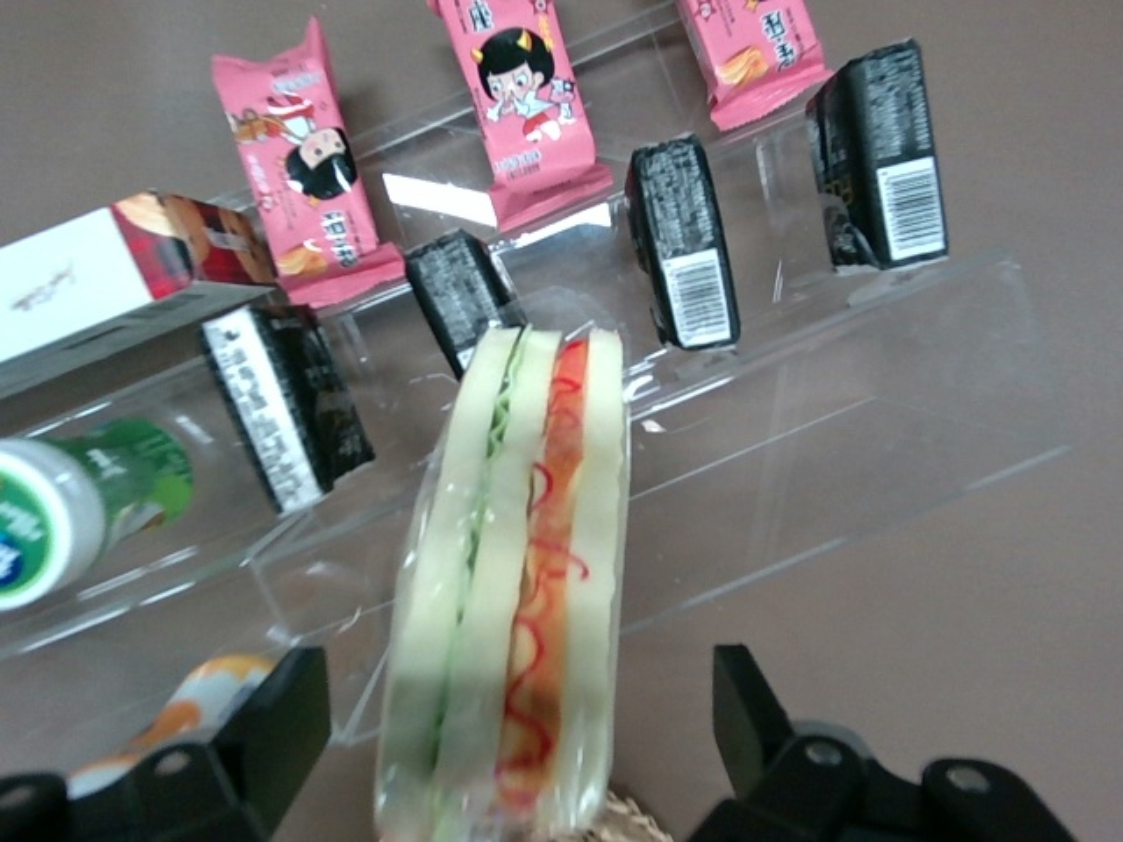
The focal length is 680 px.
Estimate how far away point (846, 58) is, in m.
0.365
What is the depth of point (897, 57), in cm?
22.6
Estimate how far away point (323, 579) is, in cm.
25.8
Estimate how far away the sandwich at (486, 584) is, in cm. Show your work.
Physical span ≈ 5.8 cm
Edge pixels: (397, 579), (621, 592)
Span in the image = √((621 - 397)² + (592 - 579)²) = 224 px
Distance from the camera = focal length · physical span / span in the image = 680 · 5.8 / 224 = 17.6 cm
